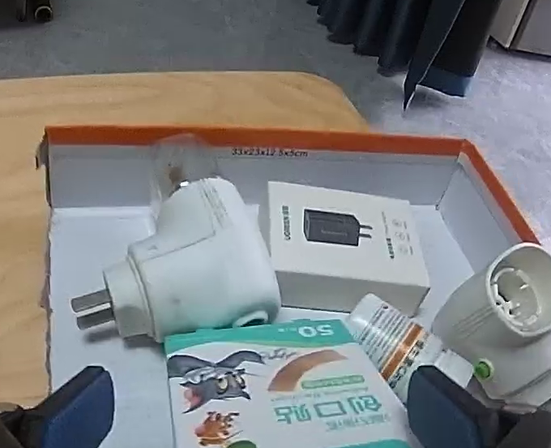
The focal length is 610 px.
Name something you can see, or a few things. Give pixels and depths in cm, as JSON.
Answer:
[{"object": "orange-rimmed cardboard box", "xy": [256, 138], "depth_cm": 29.4}, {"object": "small tube", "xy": [390, 333], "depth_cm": 23.5}, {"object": "white power adapter box", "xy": [350, 237], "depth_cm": 28.0}]

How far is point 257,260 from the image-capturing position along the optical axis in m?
0.230

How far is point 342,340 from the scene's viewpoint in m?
0.212

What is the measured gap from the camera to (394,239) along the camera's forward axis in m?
0.286

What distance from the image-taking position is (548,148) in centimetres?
126.8

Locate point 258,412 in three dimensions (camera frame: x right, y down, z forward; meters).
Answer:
(-0.005, 0.055, 0.170)

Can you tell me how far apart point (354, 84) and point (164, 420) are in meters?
1.108

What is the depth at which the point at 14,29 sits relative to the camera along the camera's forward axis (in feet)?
3.767

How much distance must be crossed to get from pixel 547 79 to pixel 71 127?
5.263 feet

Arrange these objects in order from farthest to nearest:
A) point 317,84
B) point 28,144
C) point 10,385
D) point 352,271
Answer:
point 317,84, point 28,144, point 352,271, point 10,385

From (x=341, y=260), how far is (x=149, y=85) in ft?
0.655

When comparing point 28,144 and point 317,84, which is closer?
point 28,144

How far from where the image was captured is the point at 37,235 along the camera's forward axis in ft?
0.913

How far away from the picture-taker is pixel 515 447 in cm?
8.5

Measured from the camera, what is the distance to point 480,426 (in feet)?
0.356

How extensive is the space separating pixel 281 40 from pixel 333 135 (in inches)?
43.23

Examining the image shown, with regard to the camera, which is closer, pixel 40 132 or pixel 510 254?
pixel 510 254

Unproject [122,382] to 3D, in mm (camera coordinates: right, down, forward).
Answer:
(-61, 63, 230)
